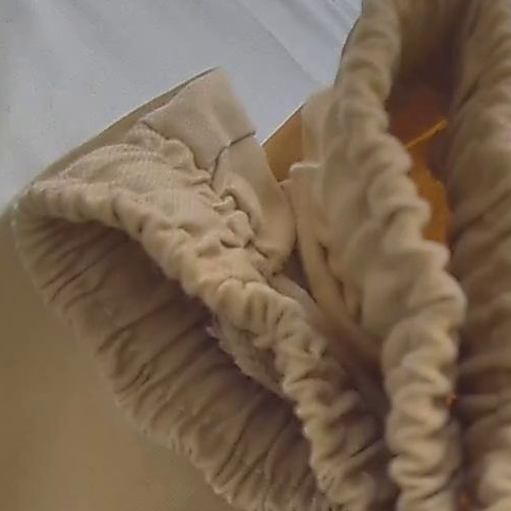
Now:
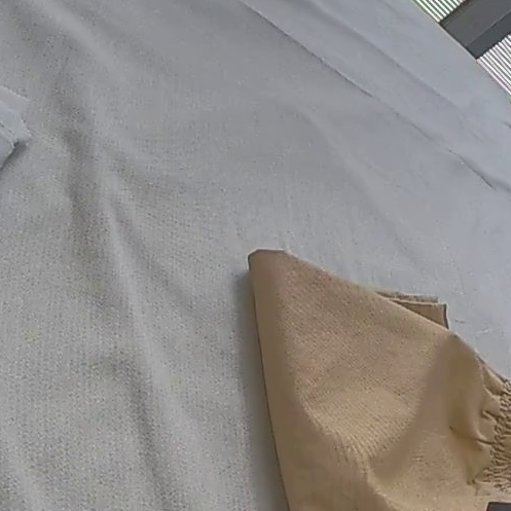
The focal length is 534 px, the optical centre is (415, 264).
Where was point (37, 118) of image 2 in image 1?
out of view
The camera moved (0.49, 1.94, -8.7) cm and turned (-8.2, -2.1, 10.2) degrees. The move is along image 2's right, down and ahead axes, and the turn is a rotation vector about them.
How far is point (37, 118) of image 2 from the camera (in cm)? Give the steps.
In image 1: out of view, so can't triangulate
Depth by eye: about 25.6 cm
